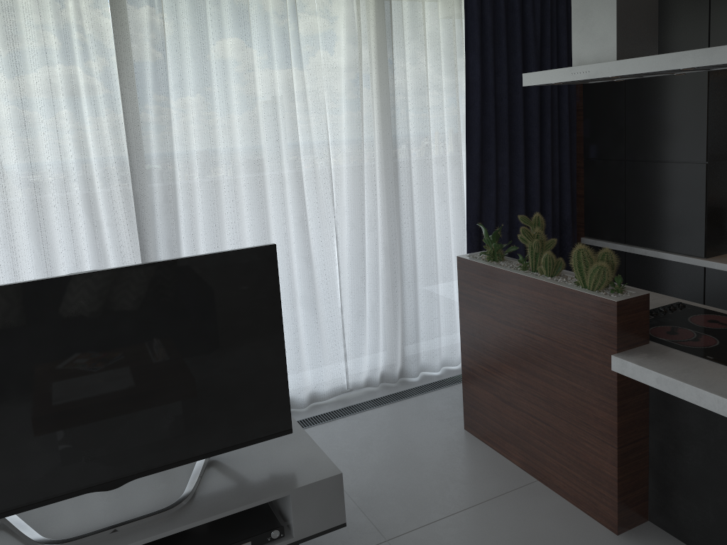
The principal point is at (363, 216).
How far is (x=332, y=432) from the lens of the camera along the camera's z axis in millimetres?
3464

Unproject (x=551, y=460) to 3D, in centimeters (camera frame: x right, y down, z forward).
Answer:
(84, 109, 279)

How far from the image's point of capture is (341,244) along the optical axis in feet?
12.3

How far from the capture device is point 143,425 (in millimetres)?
2036

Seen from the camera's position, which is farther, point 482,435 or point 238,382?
point 482,435

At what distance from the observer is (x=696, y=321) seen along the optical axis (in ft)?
8.66

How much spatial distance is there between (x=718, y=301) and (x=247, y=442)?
286 cm

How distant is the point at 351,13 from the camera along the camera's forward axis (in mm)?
3586

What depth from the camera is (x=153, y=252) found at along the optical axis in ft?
10.8

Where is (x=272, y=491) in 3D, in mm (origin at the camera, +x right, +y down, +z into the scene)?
(-301, 908, 2071)

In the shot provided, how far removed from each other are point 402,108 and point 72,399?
2546mm

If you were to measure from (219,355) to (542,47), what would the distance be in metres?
3.15

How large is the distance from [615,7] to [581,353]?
142 cm

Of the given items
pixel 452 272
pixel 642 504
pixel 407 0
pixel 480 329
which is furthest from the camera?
pixel 452 272

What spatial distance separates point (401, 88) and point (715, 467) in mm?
2527

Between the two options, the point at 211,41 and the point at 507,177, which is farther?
the point at 507,177

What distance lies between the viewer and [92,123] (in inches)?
122

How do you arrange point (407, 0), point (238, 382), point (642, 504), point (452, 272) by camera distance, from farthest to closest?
point (452, 272)
point (407, 0)
point (642, 504)
point (238, 382)

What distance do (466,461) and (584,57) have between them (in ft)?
6.52

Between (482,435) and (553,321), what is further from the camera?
(482,435)

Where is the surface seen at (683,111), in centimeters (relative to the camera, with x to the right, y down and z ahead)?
(187, -61, 367)

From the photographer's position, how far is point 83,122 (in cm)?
307

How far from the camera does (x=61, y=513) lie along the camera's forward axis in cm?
202
